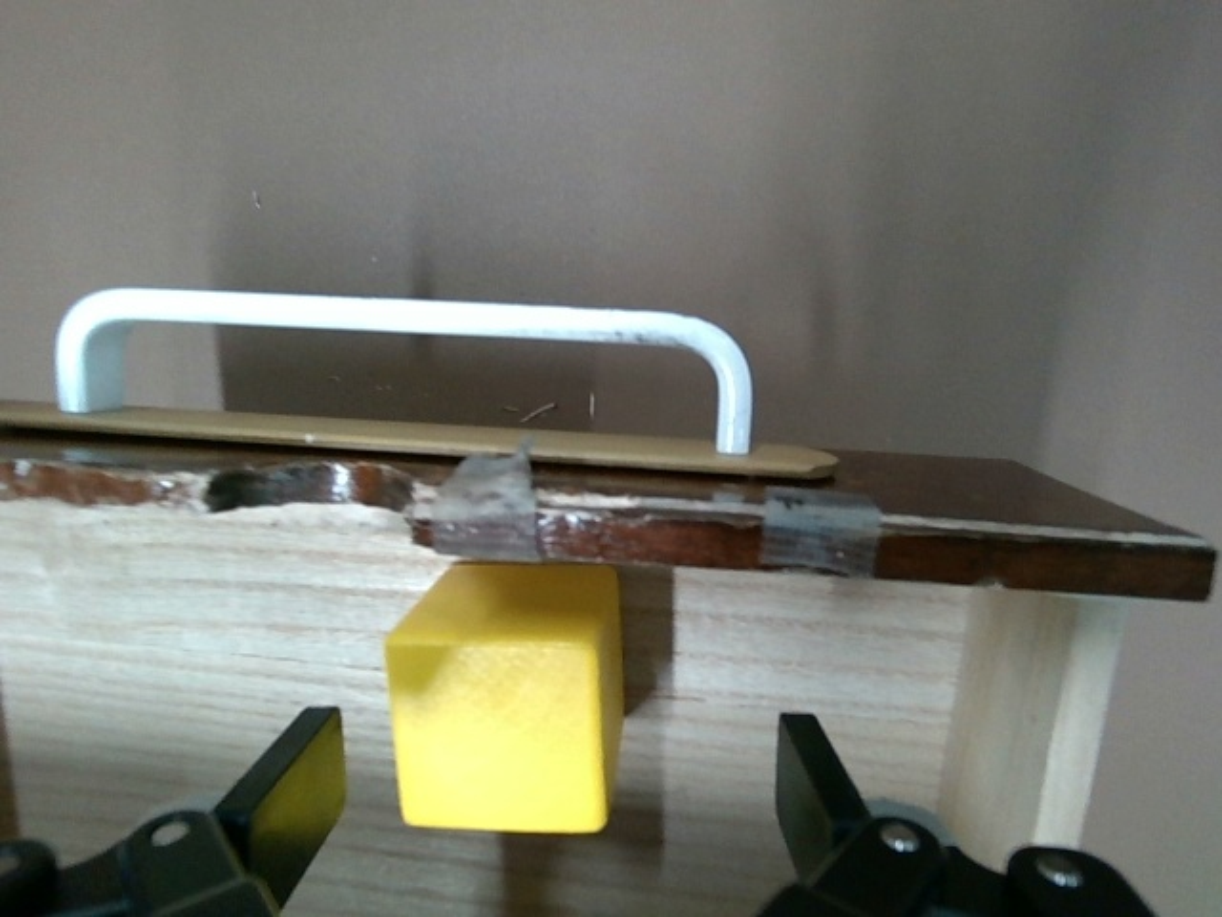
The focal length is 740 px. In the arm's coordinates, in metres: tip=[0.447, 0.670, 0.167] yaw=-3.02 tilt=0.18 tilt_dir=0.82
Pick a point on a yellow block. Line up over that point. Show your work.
Yellow block: at (506, 658)
Going straight down, the gripper lands at: (570, 720)
Gap right in the image ≈ -0.014 m
Gap up in the image ≈ 0.015 m
Image right, in the arm's axes = (cos(yaw), sin(yaw)) = (cos(-3.02), sin(-3.02)) = (-0.993, -0.121)
Image up, in the arm's axes = (-sin(yaw), cos(yaw)) = (0.121, -0.993)
Move = gap right × image right + gap up × image up = -0.014 × (-0.993, -0.121) + 0.015 × (0.121, -0.993) = (0.016, -0.013) m
New position = tip + move = (0.447, 0.670) + (0.016, -0.013) = (0.463, 0.657) m
Distance to move = √(0.016² + (-0.013)²) = 0.021 m
Lined up to begin with (within 0.02 m)? 0.021 ≥ 0.02, so no
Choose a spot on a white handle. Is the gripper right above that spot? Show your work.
White handle: at (90, 344)
Going straight down, the gripper lands at: (570, 720)
Gap right in the image ≈ -0.121 m
Gap up in the image ≈ 0.083 m
Image right, in the arm's axes = (cos(yaw), sin(yaw)) = (cos(-3.02), sin(-3.02)) = (-0.993, -0.121)
Image up, in the arm's axes = (-sin(yaw), cos(yaw)) = (0.121, -0.993)
Move = gap right × image right + gap up × image up = -0.121 × (-0.993, -0.121) + 0.083 × (0.121, -0.993) = (0.130, -0.068) m
New position = tip + move = (0.447, 0.670) + (0.130, -0.068) = (0.577, 0.602) m
Distance to move = √(0.130² + (-0.068)²) = 0.147 m
Lined up (within 0.02 m)? 0.147 ≥ 0.02, so no
